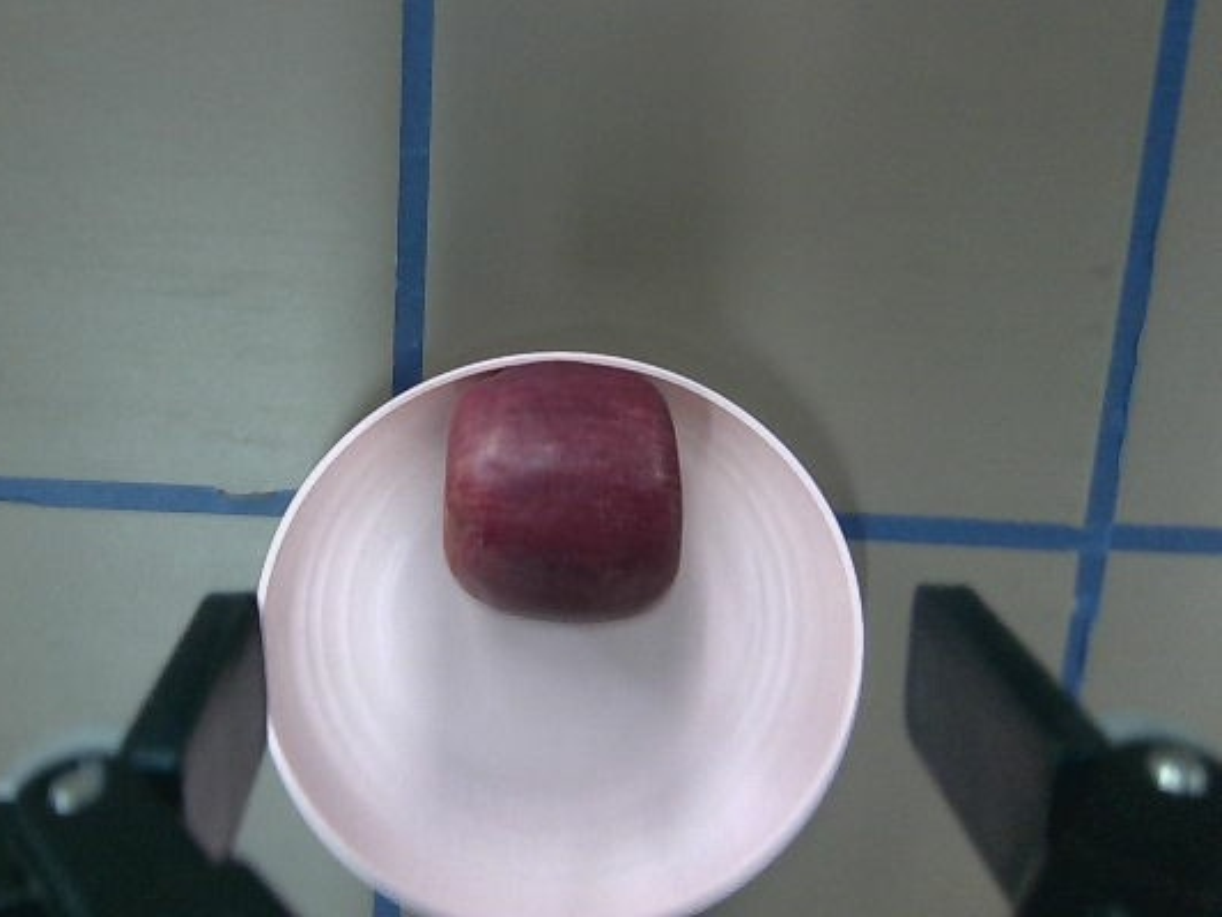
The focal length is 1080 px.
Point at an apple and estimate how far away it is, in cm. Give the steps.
Position in the image: (561, 447)
Edges: (562, 361), (562, 619)
Size in the image = 619 - 361 = 258 px
Physical size: about 7.3 cm
Depth = focal length * physical size / size in the image = 1080 * 7.3 / 258 = 30.6 cm
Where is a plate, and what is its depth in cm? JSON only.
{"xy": [490, 761], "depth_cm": 38.0}
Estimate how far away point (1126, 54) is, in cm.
34.2
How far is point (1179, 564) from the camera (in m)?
0.375
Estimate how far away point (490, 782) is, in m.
0.380
